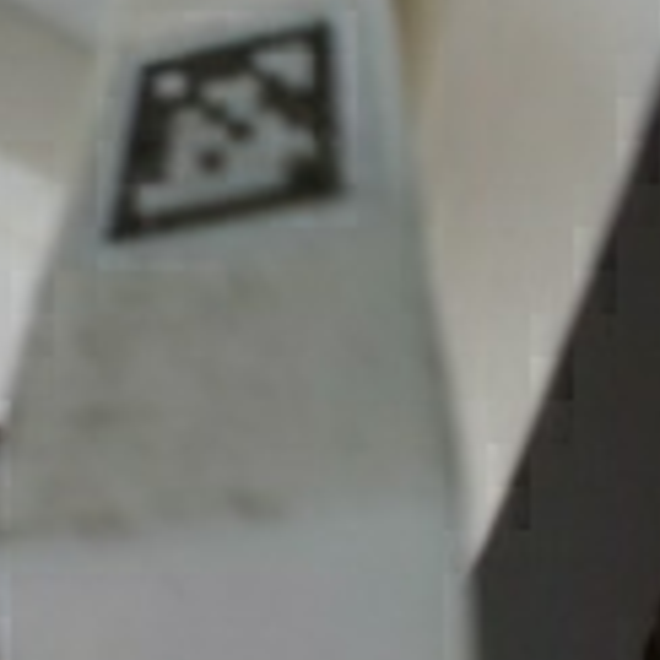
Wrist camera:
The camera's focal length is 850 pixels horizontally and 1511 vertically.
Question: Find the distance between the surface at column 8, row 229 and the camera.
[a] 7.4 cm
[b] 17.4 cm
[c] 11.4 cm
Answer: c

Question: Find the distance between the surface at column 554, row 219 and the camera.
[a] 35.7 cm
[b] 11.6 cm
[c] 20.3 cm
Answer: b

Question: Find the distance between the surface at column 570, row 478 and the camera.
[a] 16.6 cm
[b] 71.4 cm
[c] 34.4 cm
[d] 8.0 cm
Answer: a

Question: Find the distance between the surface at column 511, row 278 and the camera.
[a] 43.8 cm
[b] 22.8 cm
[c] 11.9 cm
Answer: c

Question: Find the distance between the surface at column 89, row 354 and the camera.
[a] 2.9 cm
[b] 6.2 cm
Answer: b

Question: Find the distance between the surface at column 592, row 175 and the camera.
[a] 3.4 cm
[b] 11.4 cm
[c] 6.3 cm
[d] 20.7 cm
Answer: b

